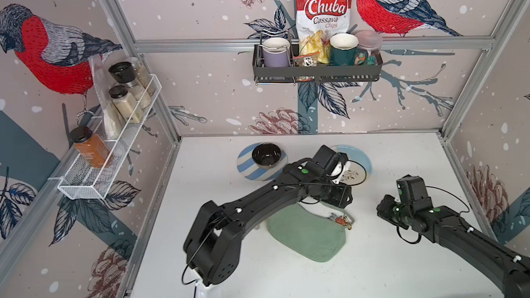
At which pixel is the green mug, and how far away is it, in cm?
(345, 49), 80.7 cm
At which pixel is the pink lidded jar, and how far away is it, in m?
(370, 42), 0.860 m
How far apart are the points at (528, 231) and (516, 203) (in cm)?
8.6
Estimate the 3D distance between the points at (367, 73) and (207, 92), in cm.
61.3
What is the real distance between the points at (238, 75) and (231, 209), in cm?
68.6
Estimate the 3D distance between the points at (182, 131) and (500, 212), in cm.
127.1
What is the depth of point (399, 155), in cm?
115.4
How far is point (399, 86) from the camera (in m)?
1.14
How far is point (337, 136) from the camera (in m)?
1.26
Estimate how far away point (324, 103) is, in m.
1.20
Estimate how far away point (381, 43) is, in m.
0.86
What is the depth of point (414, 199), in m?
0.68
